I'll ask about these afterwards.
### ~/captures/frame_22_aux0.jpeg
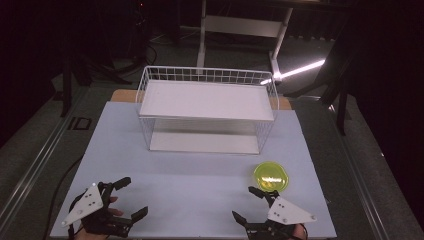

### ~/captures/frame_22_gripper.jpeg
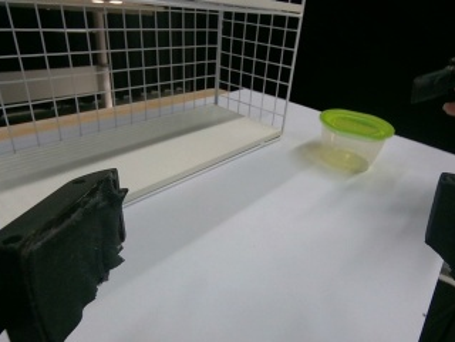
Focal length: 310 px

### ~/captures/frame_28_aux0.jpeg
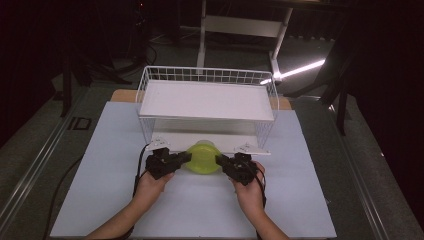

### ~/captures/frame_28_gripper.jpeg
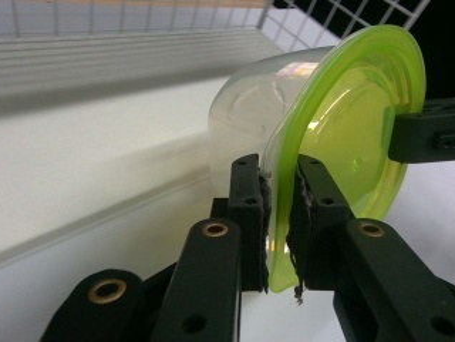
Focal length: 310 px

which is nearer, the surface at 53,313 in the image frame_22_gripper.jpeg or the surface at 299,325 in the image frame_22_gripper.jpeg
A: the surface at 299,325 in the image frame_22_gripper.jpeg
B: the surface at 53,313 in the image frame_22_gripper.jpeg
B
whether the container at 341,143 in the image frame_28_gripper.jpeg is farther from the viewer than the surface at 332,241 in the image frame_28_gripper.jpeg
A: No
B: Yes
B
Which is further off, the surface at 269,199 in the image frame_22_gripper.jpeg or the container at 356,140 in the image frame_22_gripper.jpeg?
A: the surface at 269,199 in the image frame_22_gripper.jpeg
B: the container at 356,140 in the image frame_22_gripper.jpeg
B
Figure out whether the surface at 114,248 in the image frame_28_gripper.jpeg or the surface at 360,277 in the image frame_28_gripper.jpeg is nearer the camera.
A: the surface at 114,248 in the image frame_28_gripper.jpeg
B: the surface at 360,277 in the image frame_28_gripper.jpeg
B
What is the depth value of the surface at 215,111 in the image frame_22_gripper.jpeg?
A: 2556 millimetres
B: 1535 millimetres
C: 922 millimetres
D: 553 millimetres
D
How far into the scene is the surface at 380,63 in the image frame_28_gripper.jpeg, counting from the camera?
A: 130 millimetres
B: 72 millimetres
A
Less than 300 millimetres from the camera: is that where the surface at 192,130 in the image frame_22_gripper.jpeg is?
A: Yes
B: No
B
